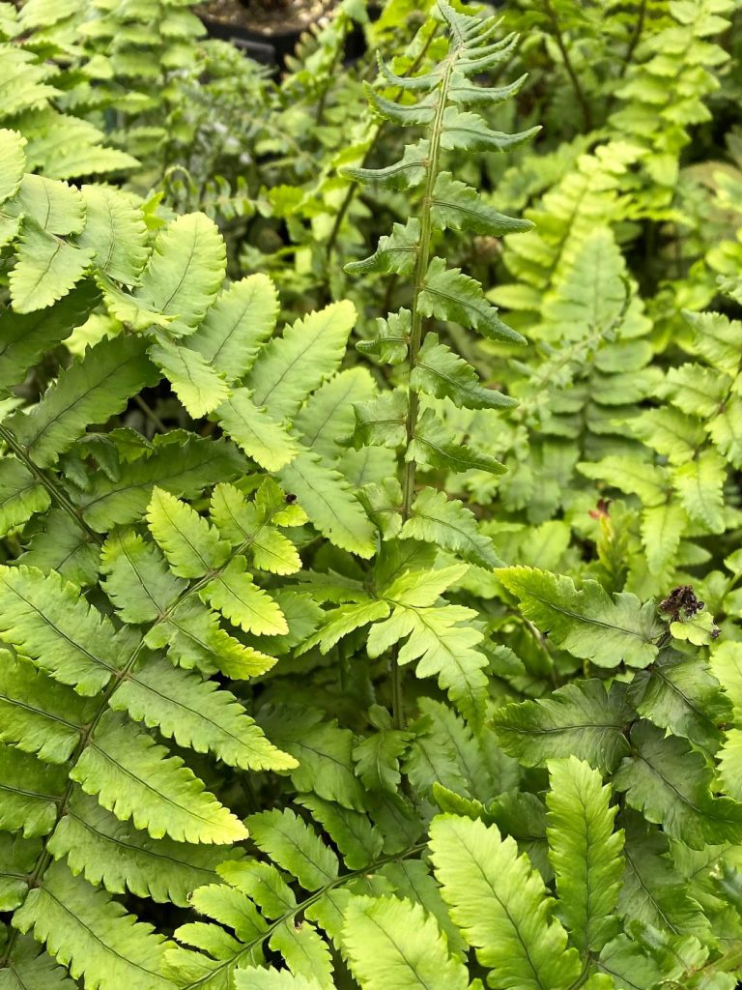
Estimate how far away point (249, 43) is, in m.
0.85
